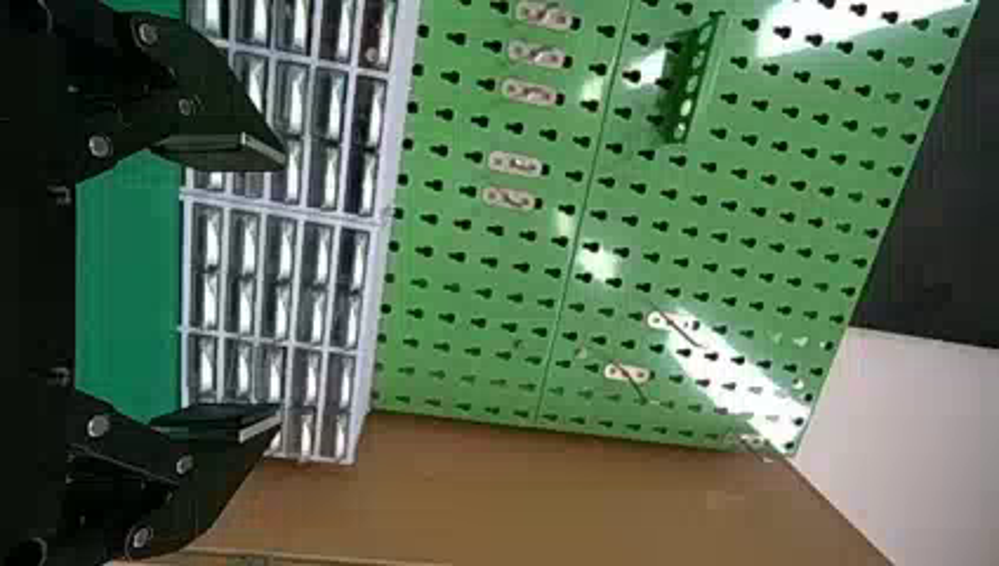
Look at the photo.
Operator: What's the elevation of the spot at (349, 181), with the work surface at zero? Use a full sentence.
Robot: Measured up from the work surface, the spot at (349, 181) is at 0.0 centimetres.
